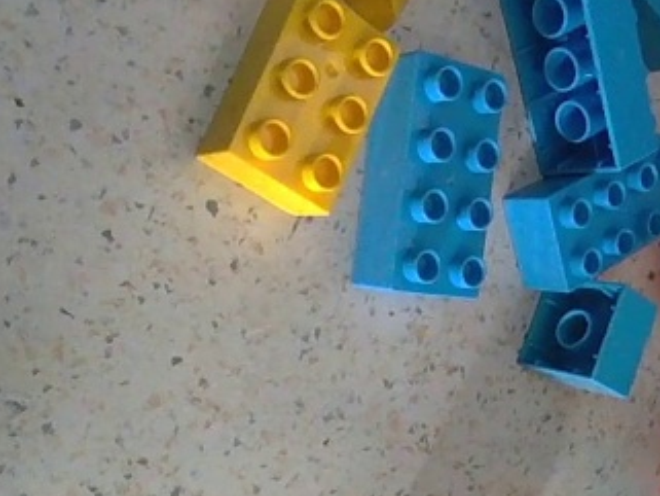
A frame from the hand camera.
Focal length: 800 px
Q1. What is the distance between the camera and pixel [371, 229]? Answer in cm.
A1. 22.3 centimeters

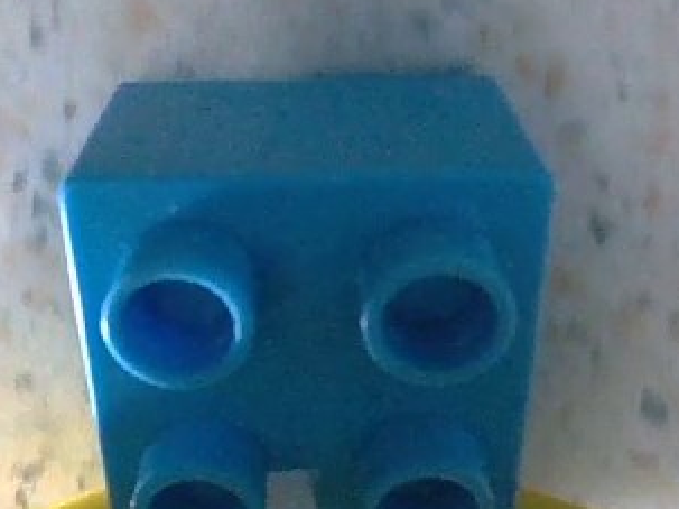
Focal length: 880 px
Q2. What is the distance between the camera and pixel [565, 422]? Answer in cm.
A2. 9.5 centimeters

